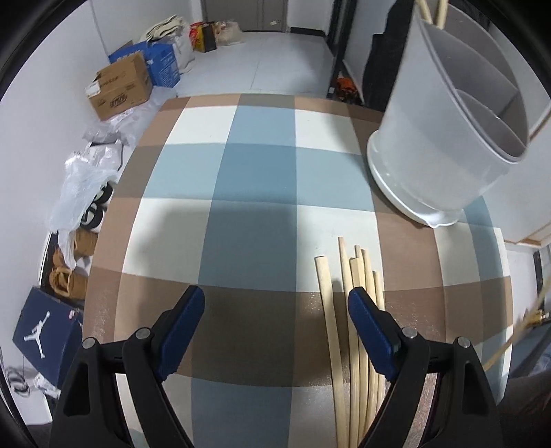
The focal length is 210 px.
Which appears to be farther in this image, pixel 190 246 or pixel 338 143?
pixel 338 143

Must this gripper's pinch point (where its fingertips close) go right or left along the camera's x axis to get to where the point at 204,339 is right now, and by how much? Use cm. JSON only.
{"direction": "left", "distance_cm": 4.3}

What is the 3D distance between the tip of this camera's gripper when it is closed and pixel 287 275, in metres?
0.01

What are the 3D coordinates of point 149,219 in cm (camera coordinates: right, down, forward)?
(-9.8, -1.2, 14.4)

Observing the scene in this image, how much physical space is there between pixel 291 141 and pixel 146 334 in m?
0.18

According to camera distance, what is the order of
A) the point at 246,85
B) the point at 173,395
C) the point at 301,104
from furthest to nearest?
the point at 246,85 → the point at 301,104 → the point at 173,395

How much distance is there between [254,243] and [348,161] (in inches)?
4.45

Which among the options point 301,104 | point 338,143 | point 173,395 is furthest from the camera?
point 301,104

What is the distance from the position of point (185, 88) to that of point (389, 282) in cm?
127.2

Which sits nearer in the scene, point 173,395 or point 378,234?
point 173,395

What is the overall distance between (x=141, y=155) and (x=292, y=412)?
0.25 m

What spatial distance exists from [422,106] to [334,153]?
10.0 centimetres

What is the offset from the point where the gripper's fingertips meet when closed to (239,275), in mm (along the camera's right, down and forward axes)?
(-22, -9, 3)

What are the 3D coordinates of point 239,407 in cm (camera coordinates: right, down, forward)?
(-2.2, 10.7, 9.9)

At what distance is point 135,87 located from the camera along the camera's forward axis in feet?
1.88

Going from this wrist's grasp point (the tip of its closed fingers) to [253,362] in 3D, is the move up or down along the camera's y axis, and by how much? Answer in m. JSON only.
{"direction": "down", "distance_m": 0.042}

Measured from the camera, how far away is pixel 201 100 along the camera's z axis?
0.20 meters

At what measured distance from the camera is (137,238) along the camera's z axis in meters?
0.14

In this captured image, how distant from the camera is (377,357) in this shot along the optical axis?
6.9 cm

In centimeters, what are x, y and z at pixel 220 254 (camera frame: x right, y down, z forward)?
(-3.6, 1.3, 13.8)

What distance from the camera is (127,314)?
0.379ft

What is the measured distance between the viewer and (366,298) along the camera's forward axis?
0.312 ft

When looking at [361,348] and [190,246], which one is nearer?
[361,348]

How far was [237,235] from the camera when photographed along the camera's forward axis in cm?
14.4

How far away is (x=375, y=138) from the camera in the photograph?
0.523ft

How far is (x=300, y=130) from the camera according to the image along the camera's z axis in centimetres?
18.9

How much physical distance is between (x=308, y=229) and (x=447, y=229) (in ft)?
0.47
